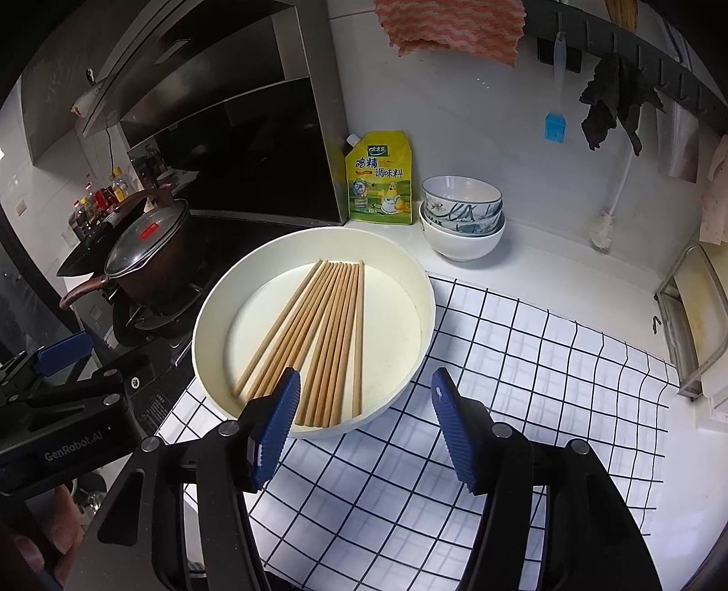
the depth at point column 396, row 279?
38.0 centimetres

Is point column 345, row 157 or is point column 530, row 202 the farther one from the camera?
point column 345, row 157

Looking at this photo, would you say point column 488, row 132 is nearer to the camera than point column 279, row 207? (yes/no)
yes

